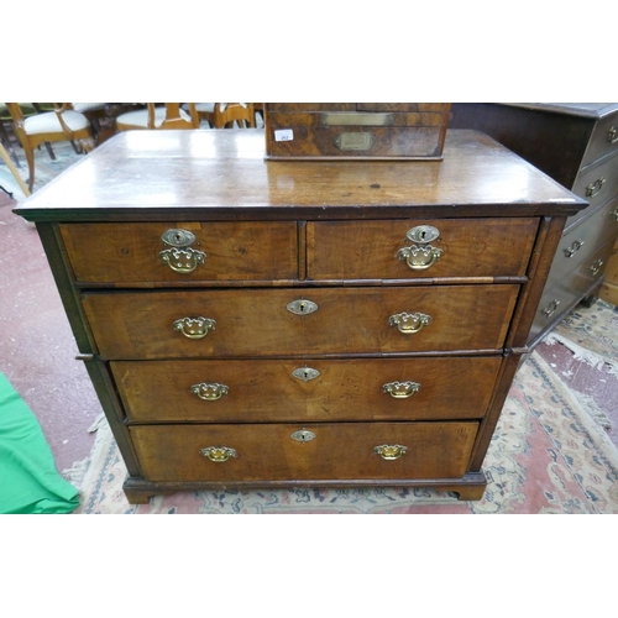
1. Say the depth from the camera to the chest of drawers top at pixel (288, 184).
111.5 centimeters
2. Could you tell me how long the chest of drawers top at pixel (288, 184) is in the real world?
106.5 centimeters
